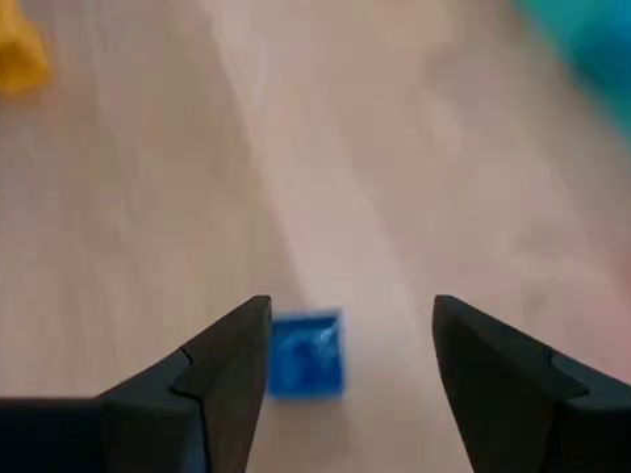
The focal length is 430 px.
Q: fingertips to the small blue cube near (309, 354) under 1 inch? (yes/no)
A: no
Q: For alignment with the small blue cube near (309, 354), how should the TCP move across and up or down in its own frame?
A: 0.012 m left / 0.049 m down
